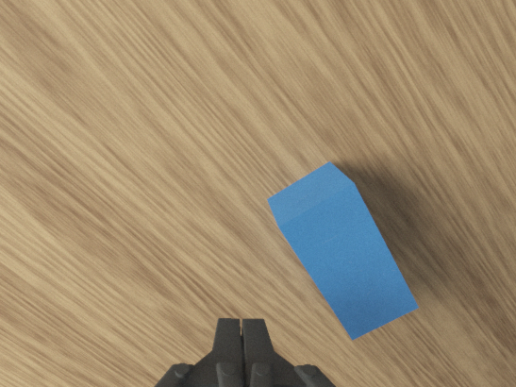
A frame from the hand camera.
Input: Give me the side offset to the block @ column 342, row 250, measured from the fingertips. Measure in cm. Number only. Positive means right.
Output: +4.4
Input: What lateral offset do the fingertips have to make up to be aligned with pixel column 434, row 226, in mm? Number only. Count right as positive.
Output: +101
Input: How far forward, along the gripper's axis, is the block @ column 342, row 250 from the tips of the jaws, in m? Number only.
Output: 0.021
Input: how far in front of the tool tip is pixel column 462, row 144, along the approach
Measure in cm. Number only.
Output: 5.7
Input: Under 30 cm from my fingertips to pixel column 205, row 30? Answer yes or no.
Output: Yes.
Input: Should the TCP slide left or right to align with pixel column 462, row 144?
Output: right
